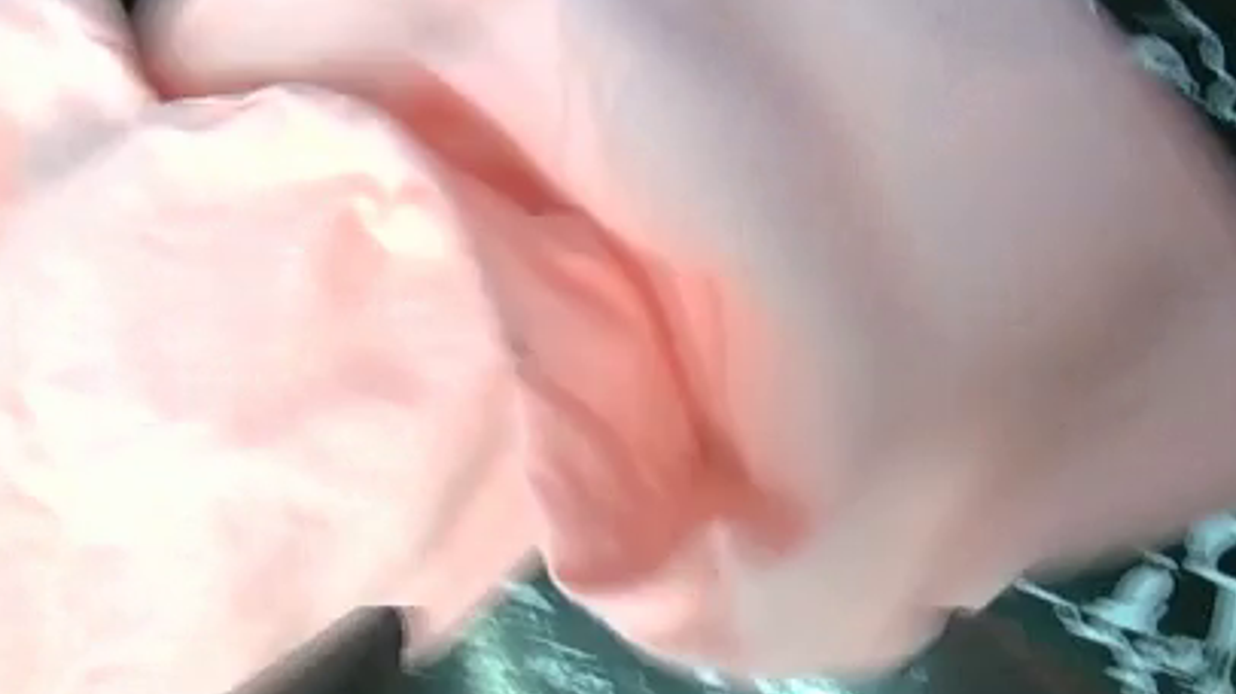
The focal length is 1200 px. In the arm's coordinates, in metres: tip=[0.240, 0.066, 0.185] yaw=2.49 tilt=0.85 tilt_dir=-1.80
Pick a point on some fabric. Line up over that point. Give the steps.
Fabric: at (598, 184)
Going straight down, the gripper lands at: (892, 522)
Offset right in the image: about -0.069 m
Offset up in the image: about 0.073 m
Image right, in the arm's axes = (cos(yaw), sin(yaw)) = (cos(2.49), sin(2.49)) = (-0.795, 0.606)
Image up, in the arm's axes = (-sin(yaw), cos(yaw)) = (-0.606, -0.795)
Move = offset right * image right + offset up * image up = -0.069 * (-0.795, 0.606) + 0.073 * (-0.606, -0.795) = (0.011, -0.100) m
Target = tip + move = (0.240, 0.066) + (0.011, -0.100) = (0.251, -0.034) m
Length of the move = sqrt(0.011^2 + (-0.100)^2) = 0.101 m
Lined up before the move (within 0.02 m)? 0.101 >= 0.02, so no
